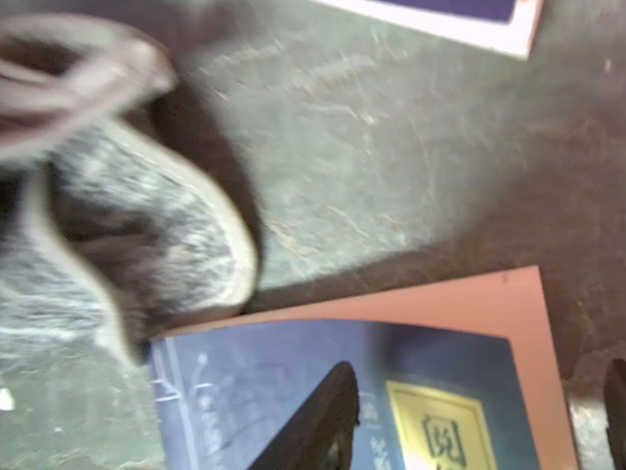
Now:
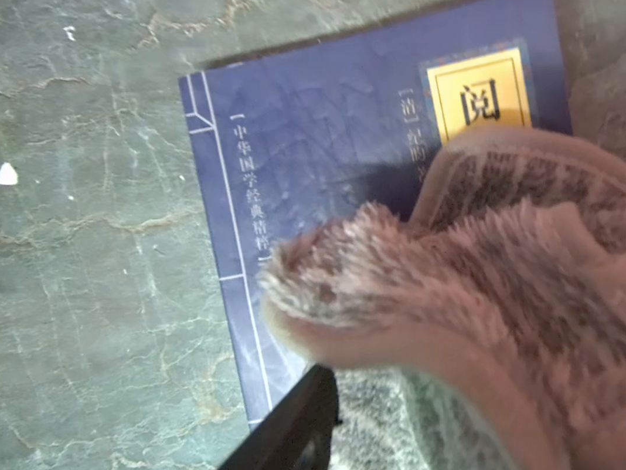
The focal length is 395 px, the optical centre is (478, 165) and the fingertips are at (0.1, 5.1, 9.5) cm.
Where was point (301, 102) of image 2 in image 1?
[265, 378]
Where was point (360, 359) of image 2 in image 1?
out of view
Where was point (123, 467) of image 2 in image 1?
out of view
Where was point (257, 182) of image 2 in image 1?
[222, 457]
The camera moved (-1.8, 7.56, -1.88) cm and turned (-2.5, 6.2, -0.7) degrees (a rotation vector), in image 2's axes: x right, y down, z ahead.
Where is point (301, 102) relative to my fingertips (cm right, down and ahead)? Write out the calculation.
In image 1: (265, 378)
Lens distortion: small
Without the rotation = (265, 378) rotated by (2.5, -6.2, 0.7) degrees = (209, 367)
Parallax in y = 367 - 102 = 265 px
Pixels from centre = 367 - 165 = 202 px
Depth = (focal length * move down - pixels from centre * move ahead) / parallax = (395 * 7.56 - 202 * (-1.88)) / 265 = (2986.2 - (-379.76)) / 265 = 3365.96 / 265 = 12.7 cm
Right of the camera = (x - centre x) * depth / focal length = (301 - 478) * 12.7 / 395 = -5.7 cm
Down from the camera = (y - centre y) * depth / focal length = (102 - 165) * 12.7 / 395 = -2.0 cm
Offset = (right, down, depth) - fingertips = (-5.7, -2.0, 12.7) - (0.1, 5.1, 9.5) = (-5.8, -7.1, 3.2) cm
Between the fingers? no
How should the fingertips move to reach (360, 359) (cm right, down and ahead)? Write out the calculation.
In image 1: out of view, so can't triangulate
Depth by eye: about 8.5 cm
Right of the camera: about -2.6 cm
Down from the camera: about 3.9 cm
Offset = (right, down, depth) - fingertips = (-2.6, 3.9, 8.5) - (0.1, 5.1, 9.5) = (-2.7, -1.2, -1.0) cm
Between the fingers? maybe
